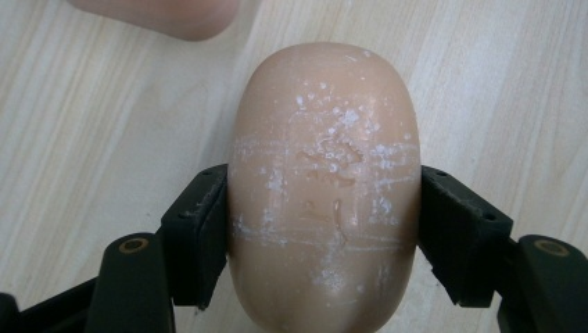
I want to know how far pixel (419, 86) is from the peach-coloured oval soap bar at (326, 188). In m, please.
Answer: ~0.091 metres
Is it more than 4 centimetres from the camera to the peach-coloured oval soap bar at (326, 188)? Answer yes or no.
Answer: yes
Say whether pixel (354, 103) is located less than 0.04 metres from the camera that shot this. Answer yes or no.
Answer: no
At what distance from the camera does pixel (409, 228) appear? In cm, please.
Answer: ~8.1 centimetres
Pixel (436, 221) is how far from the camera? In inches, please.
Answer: ~3.2 inches
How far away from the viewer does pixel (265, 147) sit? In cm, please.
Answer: ~7.6 centimetres
